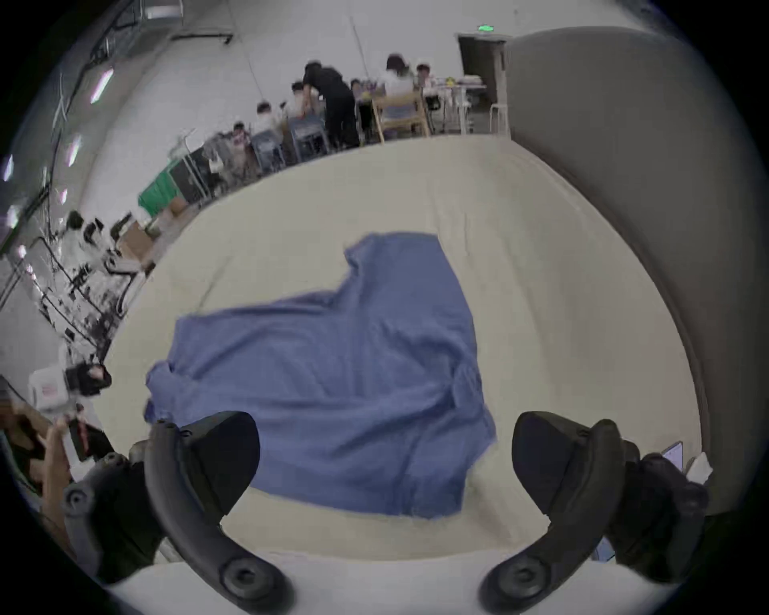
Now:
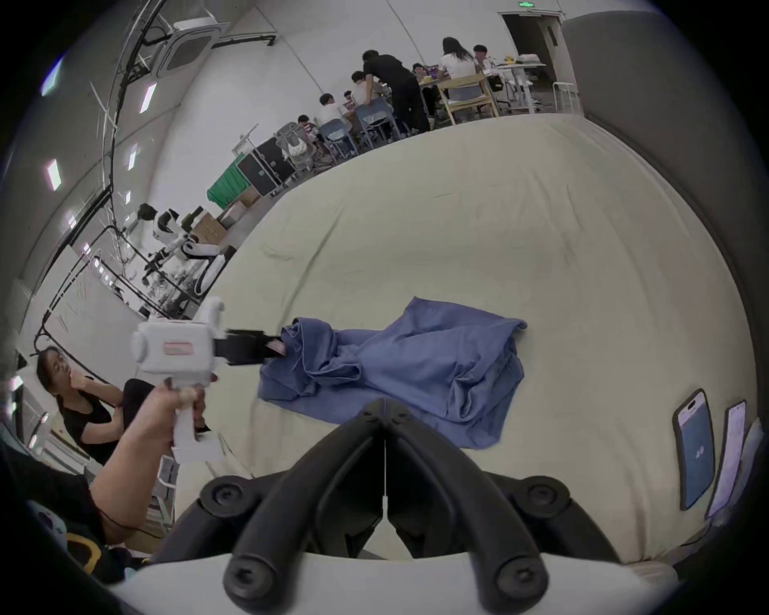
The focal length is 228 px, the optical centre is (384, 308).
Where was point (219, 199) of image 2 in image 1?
[149, 206]
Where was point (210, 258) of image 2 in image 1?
[132, 275]
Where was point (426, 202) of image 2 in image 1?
[314, 237]
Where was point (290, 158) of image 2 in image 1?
[218, 169]
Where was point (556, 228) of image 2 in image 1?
[441, 269]
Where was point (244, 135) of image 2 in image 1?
[181, 138]
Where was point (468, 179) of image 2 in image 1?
[362, 210]
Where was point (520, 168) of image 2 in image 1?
[420, 196]
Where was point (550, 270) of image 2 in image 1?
[423, 321]
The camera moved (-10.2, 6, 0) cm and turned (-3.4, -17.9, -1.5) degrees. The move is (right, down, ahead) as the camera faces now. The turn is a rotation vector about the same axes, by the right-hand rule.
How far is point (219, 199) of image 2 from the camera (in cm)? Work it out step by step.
Match in image 1: (149, 206)
Lens distortion: too large to triangulate
Estimated depth ≈ 672.3 cm
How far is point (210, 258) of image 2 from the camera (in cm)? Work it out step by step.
Match in image 1: (132, 275)
Lens distortion: too large to triangulate
Estimated depth ≈ 221.9 cm
